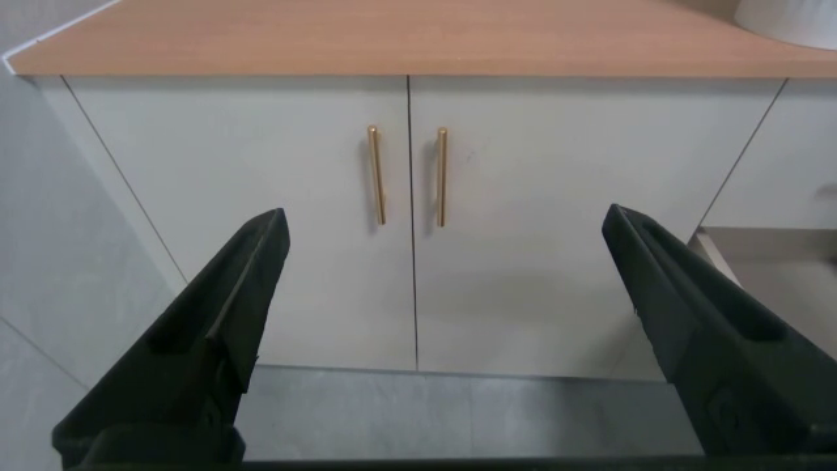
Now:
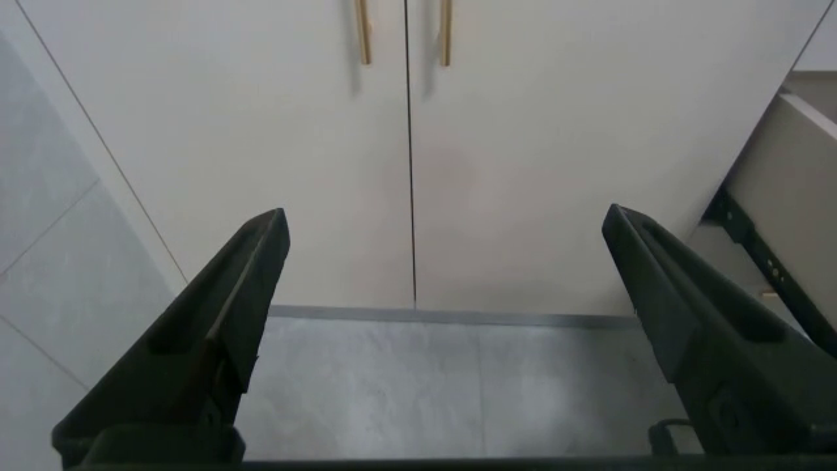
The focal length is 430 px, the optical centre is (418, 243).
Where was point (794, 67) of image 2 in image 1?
[703, 225]
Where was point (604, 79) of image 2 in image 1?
[562, 229]
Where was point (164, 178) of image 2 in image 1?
hidden
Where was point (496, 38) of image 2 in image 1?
[479, 204]
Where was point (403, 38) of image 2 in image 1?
[409, 203]
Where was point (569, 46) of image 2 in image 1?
[534, 210]
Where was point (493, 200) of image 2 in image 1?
[480, 300]
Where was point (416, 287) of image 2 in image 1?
[418, 354]
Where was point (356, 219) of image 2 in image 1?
[370, 310]
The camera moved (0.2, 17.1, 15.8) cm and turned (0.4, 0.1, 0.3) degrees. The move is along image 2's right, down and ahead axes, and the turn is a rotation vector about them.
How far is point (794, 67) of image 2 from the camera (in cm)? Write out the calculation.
In image 1: (703, 225)
Lens distortion: small
With the camera's turn undone = (703, 225) rotated by (-0.4, -0.1, -0.3) degrees = (702, 227)
Shift in y = 227 - 67 = 160 px
Pixels from centre = 227 - 243 = -16 px
Depth = (focal length * move down - pixels from centre * move ahead) / shift = (430 * 17.1 - (-16) * 15.8) / 160 = (7353 - (-252.8)) / 160 = 7605.8 / 160 = 47.5 cm
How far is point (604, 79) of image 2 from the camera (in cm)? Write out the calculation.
In image 1: (562, 229)
Lens distortion: small
With the camera's turn undone = (562, 229) rotated by (-0.4, -0.1, -0.3) degrees = (561, 231)
Shift in y = 231 - 79 = 152 px
Pixels from centre = 231 - 243 = -12 px
Depth = (focal length * move down - pixels from centre * move ahead) / shift = (430 * 17.1 - (-12) * 15.8) / 152 = (7353 - (-189.6)) / 152 = 7542.6 / 152 = 49.6 cm
